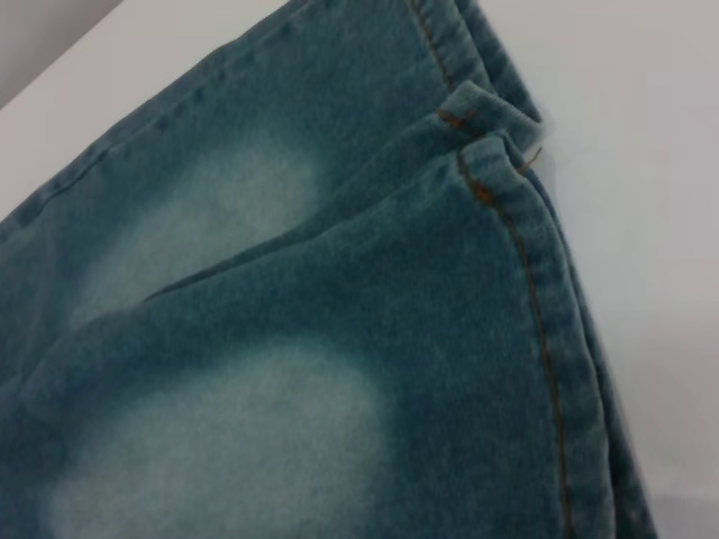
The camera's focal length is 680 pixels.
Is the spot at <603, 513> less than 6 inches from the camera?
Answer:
no
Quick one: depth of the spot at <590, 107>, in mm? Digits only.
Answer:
236
